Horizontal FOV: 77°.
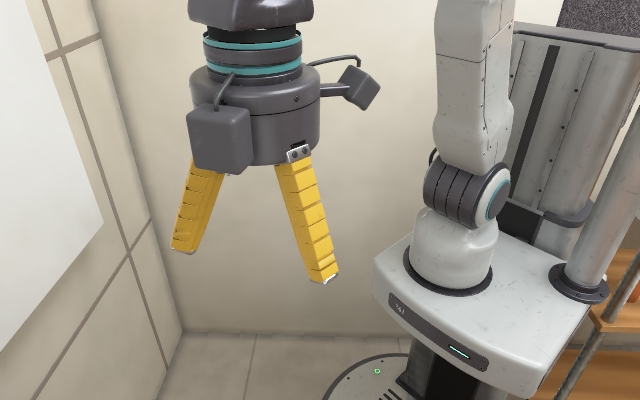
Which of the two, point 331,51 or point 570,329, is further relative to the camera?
point 331,51

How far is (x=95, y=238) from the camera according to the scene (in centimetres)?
106.9

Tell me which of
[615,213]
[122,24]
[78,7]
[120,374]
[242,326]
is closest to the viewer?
[615,213]

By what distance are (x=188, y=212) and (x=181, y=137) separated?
990 millimetres

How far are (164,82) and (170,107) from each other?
7.3 centimetres

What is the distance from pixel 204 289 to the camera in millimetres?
1582

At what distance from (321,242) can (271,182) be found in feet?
3.378

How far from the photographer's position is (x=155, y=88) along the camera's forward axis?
114.4 cm

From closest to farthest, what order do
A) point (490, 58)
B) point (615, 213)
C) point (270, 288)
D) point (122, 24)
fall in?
point (490, 58) → point (615, 213) → point (122, 24) → point (270, 288)

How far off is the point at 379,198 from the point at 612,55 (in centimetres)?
80.8

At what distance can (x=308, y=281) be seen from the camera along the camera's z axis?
1539 millimetres

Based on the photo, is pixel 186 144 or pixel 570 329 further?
pixel 186 144

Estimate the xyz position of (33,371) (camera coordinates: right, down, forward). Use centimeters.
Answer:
(-60.7, 36.3, 85.4)

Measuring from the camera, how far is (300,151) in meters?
0.270

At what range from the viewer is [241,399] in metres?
1.478

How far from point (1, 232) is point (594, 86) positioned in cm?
95.6

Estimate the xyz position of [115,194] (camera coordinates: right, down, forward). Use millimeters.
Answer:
(-591, -16, 1164)

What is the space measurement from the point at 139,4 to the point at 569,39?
967 millimetres

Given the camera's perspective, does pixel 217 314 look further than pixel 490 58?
Yes

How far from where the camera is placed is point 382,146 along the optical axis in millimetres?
1219

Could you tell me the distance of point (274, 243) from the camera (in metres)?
1.442

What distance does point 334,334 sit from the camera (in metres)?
1.704

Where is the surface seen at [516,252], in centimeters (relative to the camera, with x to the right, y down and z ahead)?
(36.2, 9.7, 74.1)
